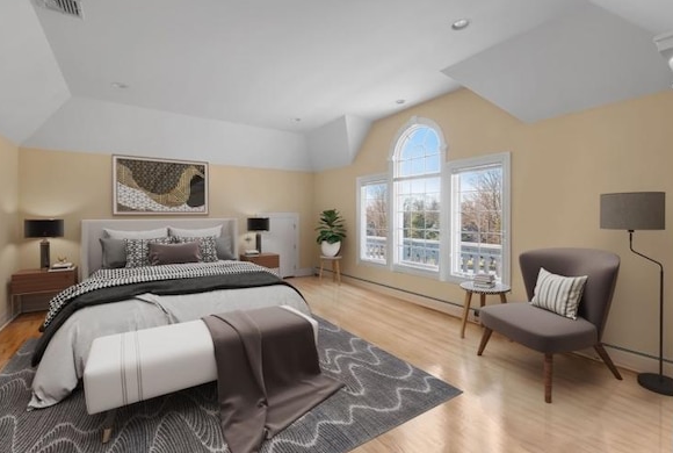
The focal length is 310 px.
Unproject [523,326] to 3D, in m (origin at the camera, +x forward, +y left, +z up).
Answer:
(2.38, -1.38, -0.74)

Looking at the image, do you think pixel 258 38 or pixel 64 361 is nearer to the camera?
pixel 64 361

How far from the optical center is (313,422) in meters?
1.91

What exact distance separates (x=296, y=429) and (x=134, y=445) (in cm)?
88

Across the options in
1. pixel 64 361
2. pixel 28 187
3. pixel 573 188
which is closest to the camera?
pixel 64 361

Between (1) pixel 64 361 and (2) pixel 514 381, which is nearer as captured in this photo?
(1) pixel 64 361

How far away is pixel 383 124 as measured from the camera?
491 cm

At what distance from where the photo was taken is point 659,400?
225cm

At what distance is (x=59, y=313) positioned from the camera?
2.38 meters

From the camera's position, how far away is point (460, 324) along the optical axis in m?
3.66

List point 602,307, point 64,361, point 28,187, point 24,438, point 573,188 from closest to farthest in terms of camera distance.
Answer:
point 24,438 → point 64,361 → point 602,307 → point 573,188 → point 28,187

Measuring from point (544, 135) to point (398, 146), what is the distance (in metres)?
1.95

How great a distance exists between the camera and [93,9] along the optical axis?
2170 millimetres

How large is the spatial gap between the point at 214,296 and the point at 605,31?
372 centimetres

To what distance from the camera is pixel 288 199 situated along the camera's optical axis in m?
6.13

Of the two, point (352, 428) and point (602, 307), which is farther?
point (602, 307)

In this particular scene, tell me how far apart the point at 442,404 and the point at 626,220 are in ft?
6.07

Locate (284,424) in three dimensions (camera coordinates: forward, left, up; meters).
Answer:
(1.85, 0.31, -1.17)

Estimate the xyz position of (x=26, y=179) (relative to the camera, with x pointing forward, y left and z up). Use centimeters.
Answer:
(388, 406, 62)

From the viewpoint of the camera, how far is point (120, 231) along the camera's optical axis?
4.21m

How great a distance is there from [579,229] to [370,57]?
2524mm

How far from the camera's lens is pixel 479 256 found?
3.81 m

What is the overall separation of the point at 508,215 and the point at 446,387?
6.59 feet
